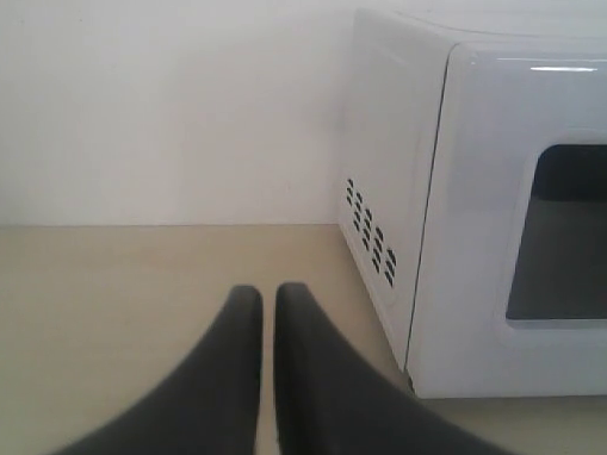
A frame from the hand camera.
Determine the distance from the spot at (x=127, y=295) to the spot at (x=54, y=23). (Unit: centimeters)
27.8 cm
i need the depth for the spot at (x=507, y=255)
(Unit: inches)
14.9 in
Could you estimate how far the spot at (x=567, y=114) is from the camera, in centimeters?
33.5 cm
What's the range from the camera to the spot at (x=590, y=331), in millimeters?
413 mm
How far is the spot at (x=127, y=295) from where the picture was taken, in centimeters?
54.9 cm
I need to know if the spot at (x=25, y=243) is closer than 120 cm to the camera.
Yes
